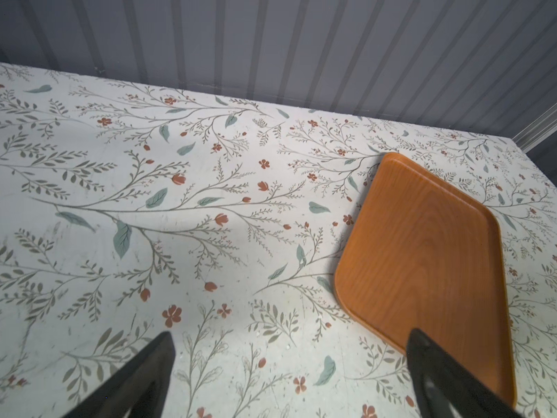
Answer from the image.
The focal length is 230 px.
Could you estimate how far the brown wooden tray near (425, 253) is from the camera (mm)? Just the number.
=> 320
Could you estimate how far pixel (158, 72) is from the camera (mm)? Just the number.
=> 377
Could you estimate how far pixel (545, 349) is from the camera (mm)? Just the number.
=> 287
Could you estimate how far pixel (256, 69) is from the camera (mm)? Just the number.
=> 393
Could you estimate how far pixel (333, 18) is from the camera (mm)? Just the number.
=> 349
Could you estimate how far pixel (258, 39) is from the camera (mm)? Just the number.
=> 359
